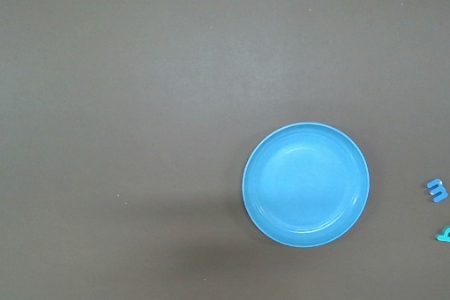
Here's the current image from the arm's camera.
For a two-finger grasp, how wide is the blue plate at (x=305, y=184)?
8 in.
